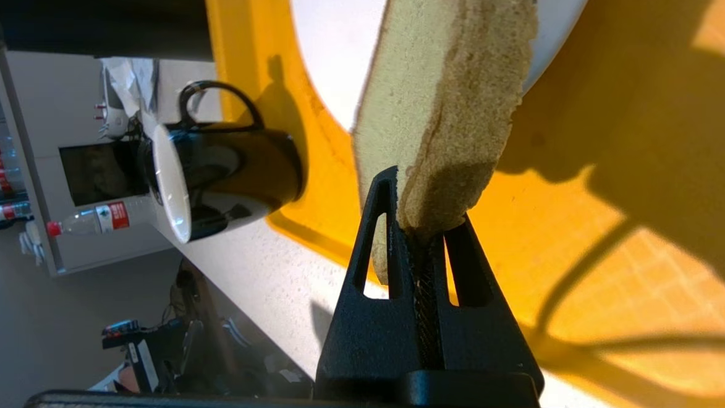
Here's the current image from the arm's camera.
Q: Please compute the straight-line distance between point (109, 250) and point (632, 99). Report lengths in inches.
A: 81.6
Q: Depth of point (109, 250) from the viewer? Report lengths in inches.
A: 70.7
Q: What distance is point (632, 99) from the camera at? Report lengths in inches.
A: 5.6
